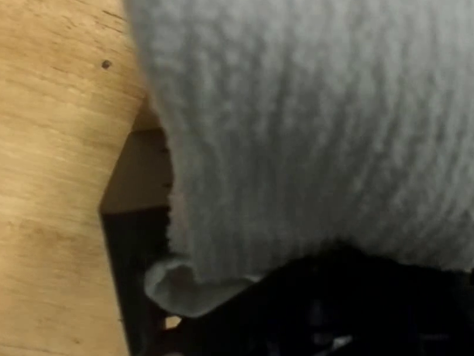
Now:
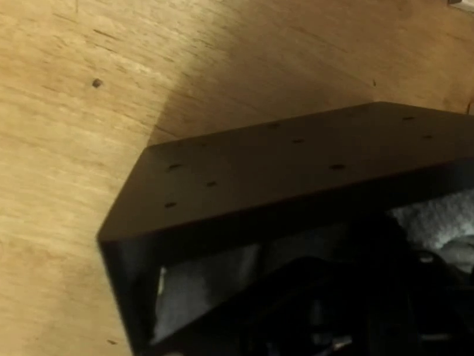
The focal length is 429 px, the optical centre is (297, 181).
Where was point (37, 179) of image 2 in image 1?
[47, 161]
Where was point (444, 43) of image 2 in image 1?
hidden
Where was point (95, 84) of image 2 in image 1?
[105, 65]
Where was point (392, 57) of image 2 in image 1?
hidden
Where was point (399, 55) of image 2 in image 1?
hidden
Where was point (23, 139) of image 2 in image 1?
[32, 121]
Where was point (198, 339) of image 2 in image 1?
on the gripper
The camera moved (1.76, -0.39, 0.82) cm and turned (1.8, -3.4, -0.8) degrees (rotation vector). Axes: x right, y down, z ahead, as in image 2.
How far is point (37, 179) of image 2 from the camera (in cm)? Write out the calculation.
Same point in image 1: (47, 161)
Lens distortion: small
With the camera's turn undone = (47, 161) rotated by (-1.8, 3.4, 0.8) degrees = (80, 172)
Parallax in x = 80 - 37 = 43 px
Pixels from centre = 80 - 297 = -217 px
Depth = (focal length · move right - pixels from centre · move ahead) / parallax = (429 · 1.76 - (-217) · 0.82) / 43 = (755.04 - (-177.94)) / 43 = 932.98 / 43 = 21.7 cm
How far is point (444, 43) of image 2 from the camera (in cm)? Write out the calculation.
Same point in image 1: hidden, so can't triangulate
Depth by eye ≈ 25.1 cm
